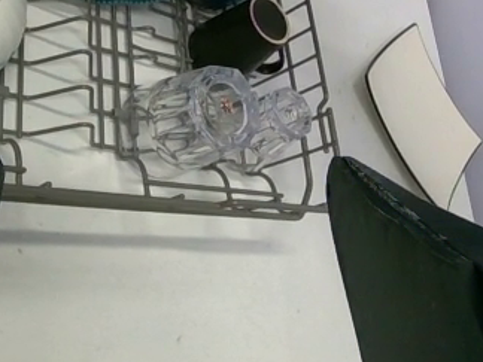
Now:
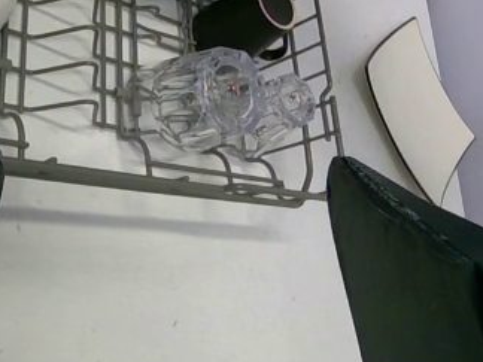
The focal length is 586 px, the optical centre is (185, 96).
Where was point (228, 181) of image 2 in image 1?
[227, 196]
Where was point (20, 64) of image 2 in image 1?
[17, 90]
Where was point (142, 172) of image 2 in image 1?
[140, 191]
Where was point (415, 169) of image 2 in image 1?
[419, 175]
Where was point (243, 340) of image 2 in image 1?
[248, 354]
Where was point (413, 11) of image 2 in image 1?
[414, 17]
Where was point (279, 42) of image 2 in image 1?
[275, 56]
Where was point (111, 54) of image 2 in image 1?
[107, 76]
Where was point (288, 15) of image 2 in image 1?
[282, 30]
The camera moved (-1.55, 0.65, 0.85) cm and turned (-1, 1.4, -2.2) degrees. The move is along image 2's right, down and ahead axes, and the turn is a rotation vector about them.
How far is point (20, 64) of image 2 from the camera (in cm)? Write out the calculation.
Same point in image 1: (17, 90)
Lens distortion: small
Without the rotation = (17, 90) rotated by (1, -1.4, 2.2) degrees = (2, 73)
Disparity in x = 2 - 20 = -18 px
Pixels from centre = 2 - 185 = -183 px
Depth = (focal length * move right - pixels from centre * move ahead) / disparity = (586 * (-1.55) - (-183) * 0.85) / (-18) = (-908.3 - (-155.55)) / (-18) = -752.75 / (-18) = 41.8 cm
